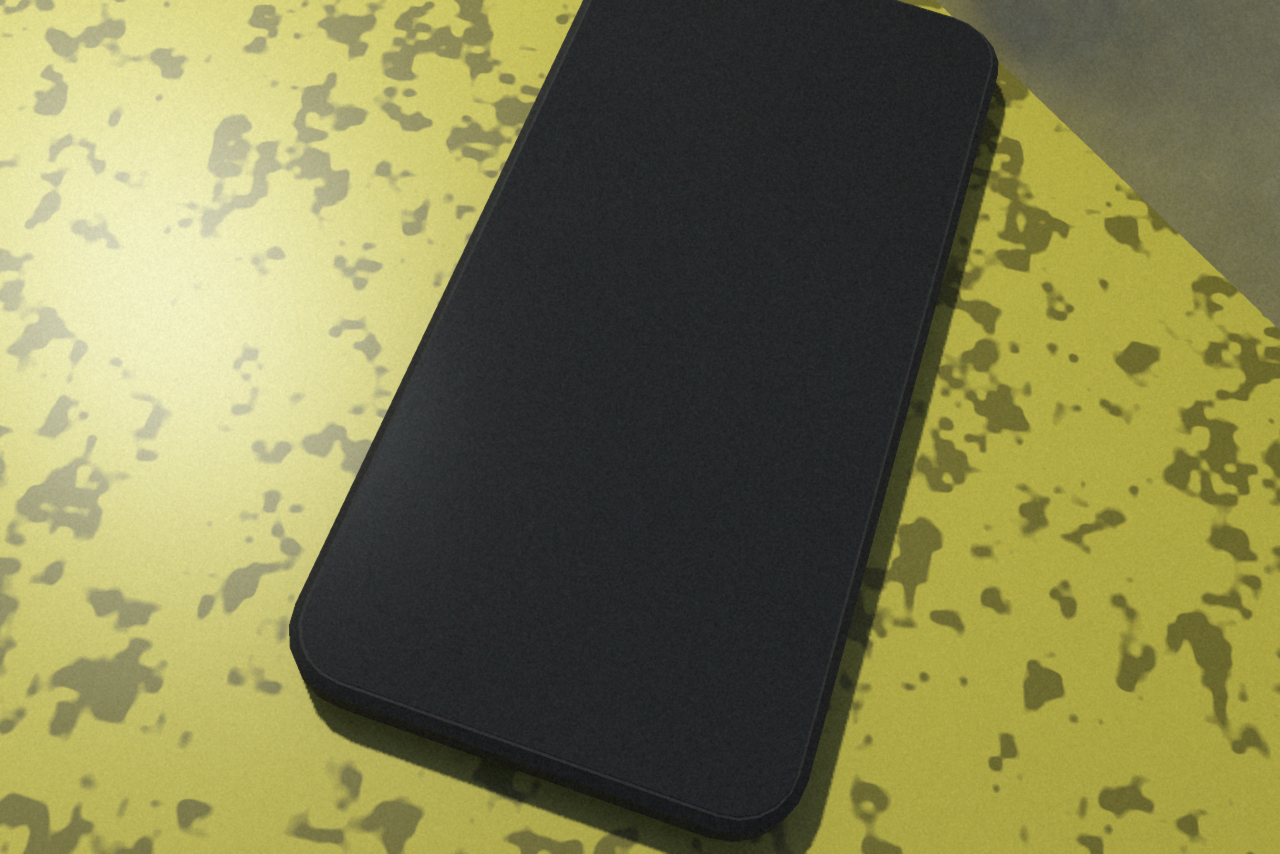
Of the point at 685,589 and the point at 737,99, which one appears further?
the point at 737,99

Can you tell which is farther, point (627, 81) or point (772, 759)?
point (627, 81)

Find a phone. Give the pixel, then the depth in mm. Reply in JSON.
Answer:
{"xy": [661, 407], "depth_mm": 213}

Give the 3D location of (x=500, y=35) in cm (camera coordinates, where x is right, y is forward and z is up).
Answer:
(-2.5, 25.5, 7.2)

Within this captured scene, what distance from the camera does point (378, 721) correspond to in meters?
0.19

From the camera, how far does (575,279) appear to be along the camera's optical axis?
22.2 cm

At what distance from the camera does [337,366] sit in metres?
0.22

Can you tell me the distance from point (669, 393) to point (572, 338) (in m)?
0.02

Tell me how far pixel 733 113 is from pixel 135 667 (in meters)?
0.13

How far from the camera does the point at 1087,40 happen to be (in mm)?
242

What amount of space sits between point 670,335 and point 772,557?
1.56 inches

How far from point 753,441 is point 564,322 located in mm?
35

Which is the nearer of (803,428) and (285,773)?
(285,773)

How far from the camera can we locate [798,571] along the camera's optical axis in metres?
0.20

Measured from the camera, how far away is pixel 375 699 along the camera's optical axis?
0.19 meters

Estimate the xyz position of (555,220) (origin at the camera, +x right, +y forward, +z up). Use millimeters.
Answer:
(-14, 227, 34)

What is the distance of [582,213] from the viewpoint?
8.98 inches

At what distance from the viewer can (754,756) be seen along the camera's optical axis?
189mm
